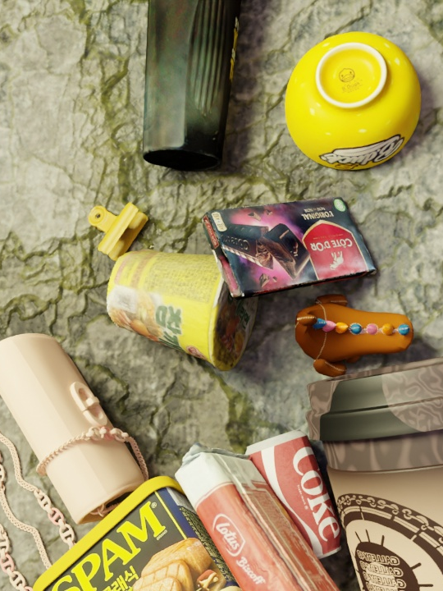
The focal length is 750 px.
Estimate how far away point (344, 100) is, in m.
0.61
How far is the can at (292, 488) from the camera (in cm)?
60.1
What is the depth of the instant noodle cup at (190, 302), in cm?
63.3
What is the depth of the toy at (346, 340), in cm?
59.2
